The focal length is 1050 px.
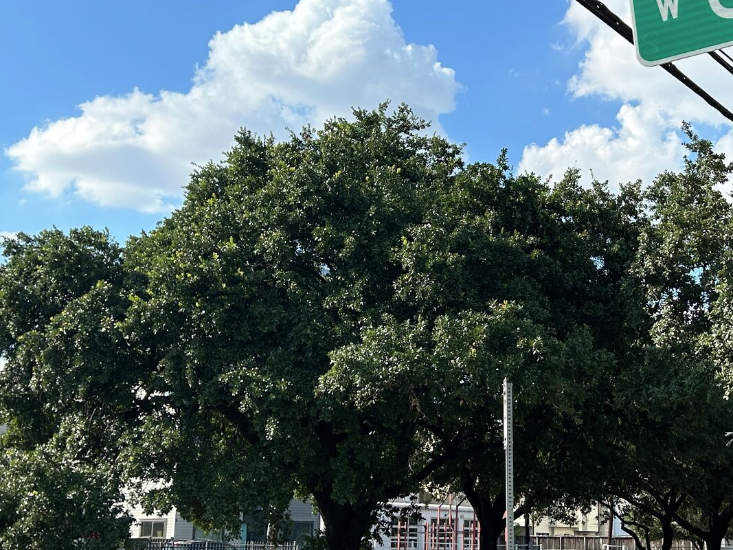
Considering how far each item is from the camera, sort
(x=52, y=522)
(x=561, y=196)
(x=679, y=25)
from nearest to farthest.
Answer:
1. (x=679, y=25)
2. (x=52, y=522)
3. (x=561, y=196)

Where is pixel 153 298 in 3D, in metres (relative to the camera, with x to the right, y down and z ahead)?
(-3.49, 0.38, 17.94)

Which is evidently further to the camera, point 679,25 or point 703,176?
point 703,176

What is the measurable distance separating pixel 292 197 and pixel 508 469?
1251cm

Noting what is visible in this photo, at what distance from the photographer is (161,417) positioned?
18790 mm

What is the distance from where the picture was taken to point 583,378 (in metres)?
17.9

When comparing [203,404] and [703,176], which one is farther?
[703,176]

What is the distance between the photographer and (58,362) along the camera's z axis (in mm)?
18497

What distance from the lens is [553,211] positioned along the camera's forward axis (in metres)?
20.7

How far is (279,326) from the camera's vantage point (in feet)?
58.9

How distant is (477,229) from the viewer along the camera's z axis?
1792cm

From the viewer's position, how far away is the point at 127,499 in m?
18.6

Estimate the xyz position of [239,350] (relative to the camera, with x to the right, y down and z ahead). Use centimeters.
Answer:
(-208, 126, 1787)

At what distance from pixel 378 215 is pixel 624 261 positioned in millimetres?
5472

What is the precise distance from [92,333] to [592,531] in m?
59.9

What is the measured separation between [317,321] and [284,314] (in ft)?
1.89

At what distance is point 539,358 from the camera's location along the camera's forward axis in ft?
52.8

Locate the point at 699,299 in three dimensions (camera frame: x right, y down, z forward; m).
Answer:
(6.50, 0.49, 19.96)

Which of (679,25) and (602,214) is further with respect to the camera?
(602,214)

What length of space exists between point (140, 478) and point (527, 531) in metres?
51.7

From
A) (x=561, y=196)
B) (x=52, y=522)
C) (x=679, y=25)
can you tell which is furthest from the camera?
(x=561, y=196)

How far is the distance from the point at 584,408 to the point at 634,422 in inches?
42.4

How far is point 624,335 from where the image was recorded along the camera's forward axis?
19.9 m
